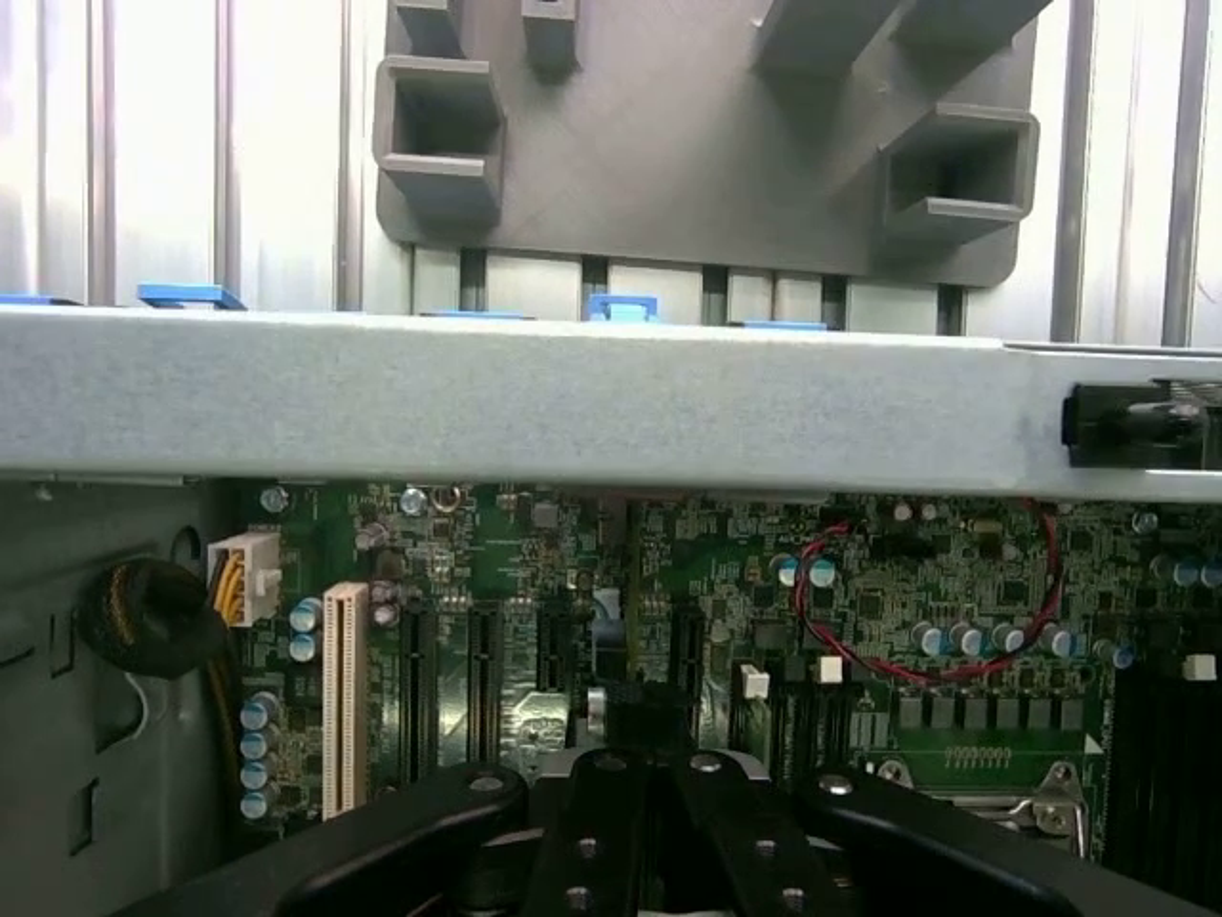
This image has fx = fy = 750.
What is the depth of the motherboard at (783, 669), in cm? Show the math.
True size ≈ 27.5 cm
Edge pixels: (240, 654), (1116, 679)
Apparent size = sqrt((1116 - 240)^2 + (679 - 654)^2) = 876 px
Depth = focal length * true size / apparent size = 750 * 27.5 / 876 = 23.5 cm
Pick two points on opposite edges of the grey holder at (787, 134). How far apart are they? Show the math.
True size ≈ 18.1 cm
Edge pixels: (375, 143), (1035, 143)
Apparent size = 1035 - 375 = 660 px
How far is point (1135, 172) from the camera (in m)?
0.253
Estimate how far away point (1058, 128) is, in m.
0.252
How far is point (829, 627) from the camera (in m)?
0.234
